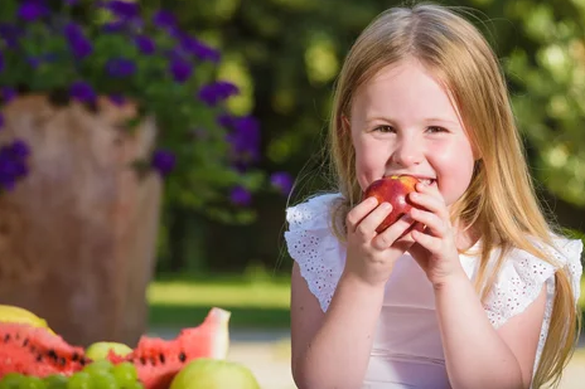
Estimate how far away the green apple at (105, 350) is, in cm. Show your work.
Endpoints: (85, 354), (131, 348)
Real span ≈ 10.7 cm
Span in the image = √((131 - 85)² + (354 - 348)²) = 46 px
Focal length ≈ 1230 px
Distance from the camera = focal length · real span / span in the image = 1230 · 10.7 / 46 = 286.1 cm
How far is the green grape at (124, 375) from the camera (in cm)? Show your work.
Endpoints: (119, 363), (132, 385)
Real span ≈ 5.2 cm
Span in the image = √((132 - 119)² + (385 - 363)²) = 26 px
Distance from the camera = focal length · real span / span in the image = 1230 · 5.2 / 26 = 246.0 cm
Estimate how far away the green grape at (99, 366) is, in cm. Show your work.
Endpoints: (83, 368), (113, 366)
Real span ≈ 6.0 cm
Span in the image = √((113 - 83)² + (368 - 366)²) = 30 px
Distance from the camera = focal length · real span / span in the image = 1230 · 6.0 / 30 = 246.0 cm
